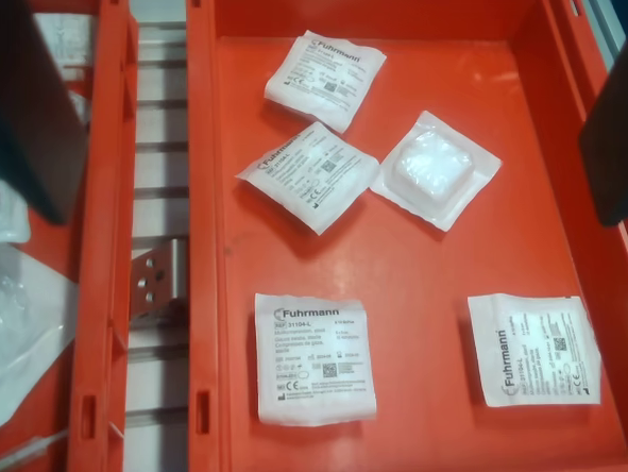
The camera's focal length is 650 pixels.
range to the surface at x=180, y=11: 551 millimeters
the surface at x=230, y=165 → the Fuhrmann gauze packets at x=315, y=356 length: 167 millimeters
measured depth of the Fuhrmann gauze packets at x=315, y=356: 398 millimeters
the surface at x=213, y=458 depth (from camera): 321 millimeters
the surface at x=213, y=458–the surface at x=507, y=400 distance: 189 millimeters
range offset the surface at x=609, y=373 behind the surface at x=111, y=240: 72 millimeters
